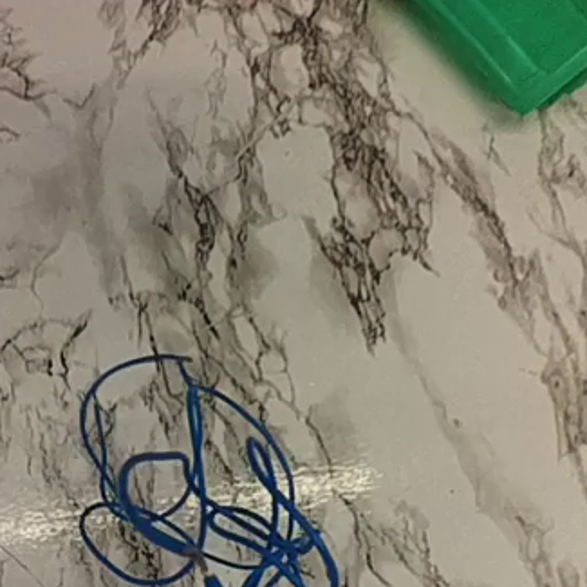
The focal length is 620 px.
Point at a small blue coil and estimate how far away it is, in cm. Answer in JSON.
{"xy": [282, 537], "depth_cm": 26.5}
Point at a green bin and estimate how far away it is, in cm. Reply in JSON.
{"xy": [535, 6], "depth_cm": 38.5}
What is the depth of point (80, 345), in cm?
26.8
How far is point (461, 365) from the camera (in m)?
0.302
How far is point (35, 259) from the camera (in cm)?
27.4
